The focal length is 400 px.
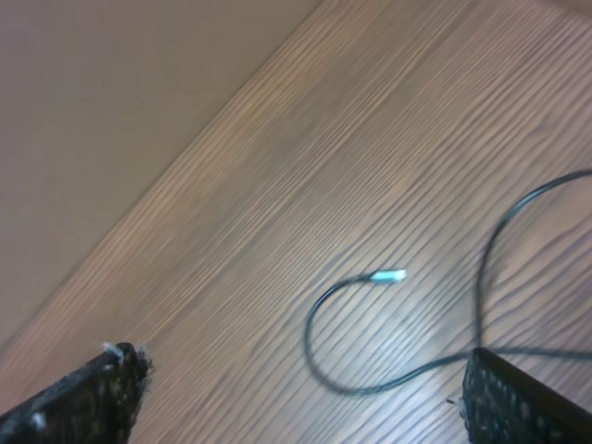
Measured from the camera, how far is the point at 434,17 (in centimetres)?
44.4

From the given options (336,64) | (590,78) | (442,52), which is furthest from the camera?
(336,64)

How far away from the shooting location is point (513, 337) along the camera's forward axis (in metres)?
0.323

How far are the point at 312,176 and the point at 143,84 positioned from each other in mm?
214

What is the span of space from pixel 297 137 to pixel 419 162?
0.479 ft

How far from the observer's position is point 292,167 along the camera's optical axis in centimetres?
45.8

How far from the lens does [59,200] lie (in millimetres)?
476

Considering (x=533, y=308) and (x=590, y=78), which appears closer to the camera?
(x=533, y=308)

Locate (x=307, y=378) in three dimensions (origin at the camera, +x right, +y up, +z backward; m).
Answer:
(0.012, -0.148, -0.380)

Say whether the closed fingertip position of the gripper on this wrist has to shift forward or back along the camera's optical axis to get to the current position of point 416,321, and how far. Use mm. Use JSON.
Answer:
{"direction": "forward", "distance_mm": 262}

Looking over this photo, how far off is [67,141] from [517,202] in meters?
0.459

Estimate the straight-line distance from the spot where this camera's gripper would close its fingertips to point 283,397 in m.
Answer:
0.319

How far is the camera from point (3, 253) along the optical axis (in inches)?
18.63

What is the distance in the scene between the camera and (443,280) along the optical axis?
0.358 metres

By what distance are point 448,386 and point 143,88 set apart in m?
0.432

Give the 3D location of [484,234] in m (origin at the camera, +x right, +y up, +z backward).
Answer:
(0.170, -0.012, -0.355)

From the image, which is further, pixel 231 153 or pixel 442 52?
pixel 231 153

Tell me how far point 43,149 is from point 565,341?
0.522 meters

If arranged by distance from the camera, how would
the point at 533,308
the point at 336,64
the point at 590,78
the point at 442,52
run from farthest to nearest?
the point at 336,64
the point at 442,52
the point at 590,78
the point at 533,308

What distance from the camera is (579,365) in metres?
0.300

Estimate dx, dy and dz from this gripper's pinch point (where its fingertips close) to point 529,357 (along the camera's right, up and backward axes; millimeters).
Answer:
(185, -74, -219)

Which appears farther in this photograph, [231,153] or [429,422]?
[231,153]

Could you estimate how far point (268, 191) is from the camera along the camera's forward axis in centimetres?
46.1

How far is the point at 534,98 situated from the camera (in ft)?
1.223

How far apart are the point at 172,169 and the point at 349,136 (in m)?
0.242

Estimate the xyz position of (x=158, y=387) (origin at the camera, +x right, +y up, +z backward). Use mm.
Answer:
(-150, -182, -442)

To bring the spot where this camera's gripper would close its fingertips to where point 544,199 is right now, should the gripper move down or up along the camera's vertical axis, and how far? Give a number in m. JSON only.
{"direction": "up", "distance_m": 0.055}
